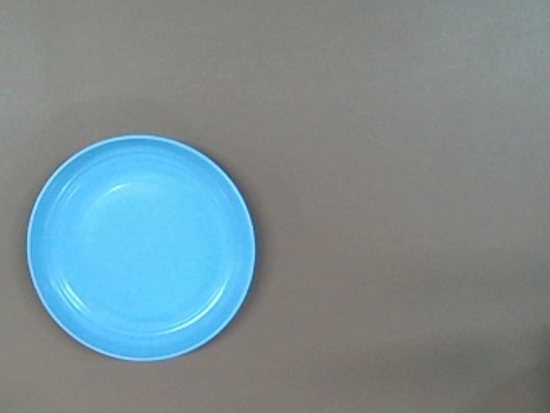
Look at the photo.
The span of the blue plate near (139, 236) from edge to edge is 197 mm.
